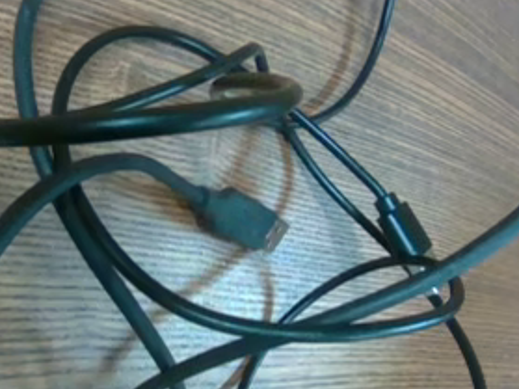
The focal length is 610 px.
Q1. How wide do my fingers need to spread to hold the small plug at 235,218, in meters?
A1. 0.015 meters

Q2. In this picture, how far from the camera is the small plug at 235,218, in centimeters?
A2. 19.1 centimeters

